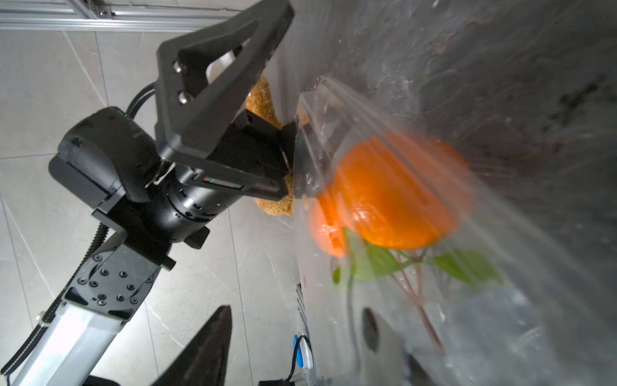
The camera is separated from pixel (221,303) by sixty-two centimetres.
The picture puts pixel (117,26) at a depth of fifty-one centimetres.
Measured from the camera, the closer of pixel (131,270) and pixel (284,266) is pixel (131,270).
